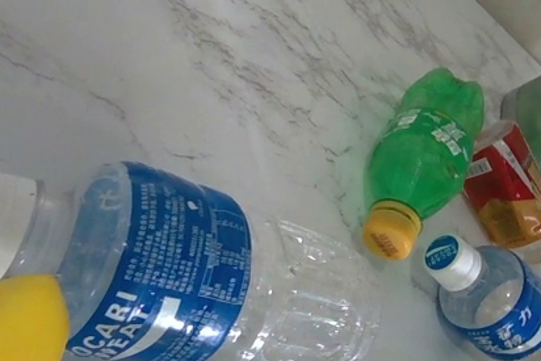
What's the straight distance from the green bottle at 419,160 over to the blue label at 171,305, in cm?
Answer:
19
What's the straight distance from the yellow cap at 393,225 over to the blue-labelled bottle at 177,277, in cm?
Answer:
15
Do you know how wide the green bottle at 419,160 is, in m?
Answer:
0.06
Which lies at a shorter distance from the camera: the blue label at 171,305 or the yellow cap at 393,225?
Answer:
blue label
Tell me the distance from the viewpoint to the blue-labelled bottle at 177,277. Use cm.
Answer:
15
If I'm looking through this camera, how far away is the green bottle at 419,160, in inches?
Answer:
12
